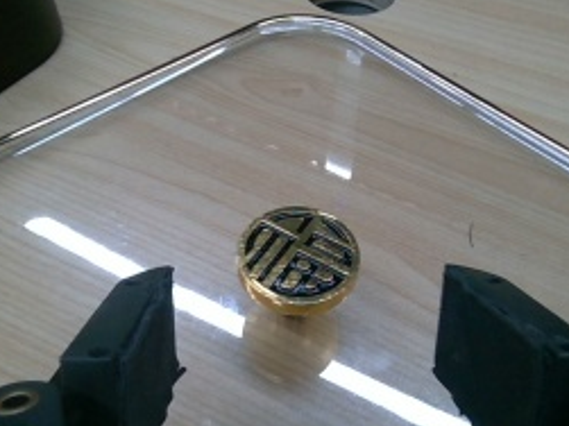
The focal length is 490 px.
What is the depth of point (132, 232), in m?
0.171
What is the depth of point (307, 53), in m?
0.235
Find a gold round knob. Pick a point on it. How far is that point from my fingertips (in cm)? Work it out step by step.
Where the fingertips would meet: at (303, 293), depth ≈ 11.2 cm
Gold round knob: at (295, 243), depth ≈ 13.3 cm
Forward = object depth - fingertip depth = 13.3 - 11.2 = 2.1 cm
Right of the fingertips ≈ 0.0 cm
Down from the fingertips ≈ -1.2 cm
Total distance = √(forward² + right² + down²) = √(2.1² + 0.0² + (-1.2)²) = 2.4 cm
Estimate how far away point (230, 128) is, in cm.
20.4
